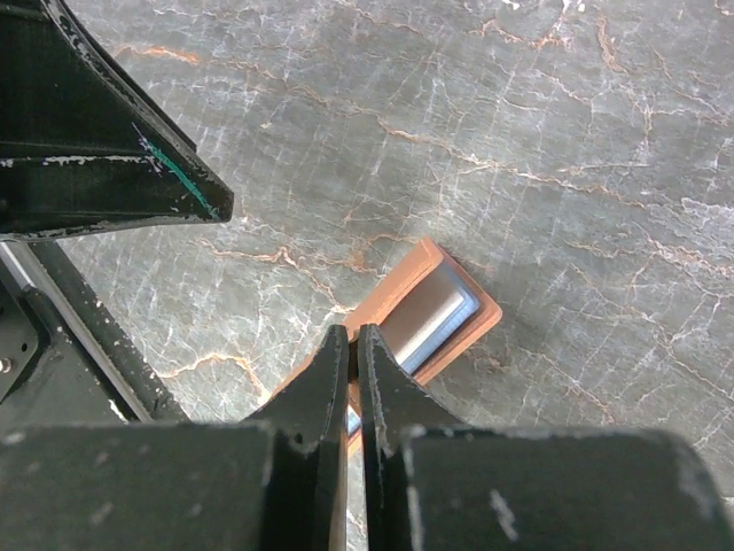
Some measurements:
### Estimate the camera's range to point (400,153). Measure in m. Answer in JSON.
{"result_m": 0.26}

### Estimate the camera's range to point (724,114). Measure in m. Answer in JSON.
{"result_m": 0.21}

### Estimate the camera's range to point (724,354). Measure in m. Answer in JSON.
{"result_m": 0.20}

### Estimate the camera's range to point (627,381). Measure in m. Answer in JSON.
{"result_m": 0.21}

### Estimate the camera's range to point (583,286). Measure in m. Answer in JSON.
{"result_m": 0.22}

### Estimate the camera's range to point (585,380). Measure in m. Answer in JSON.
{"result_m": 0.21}

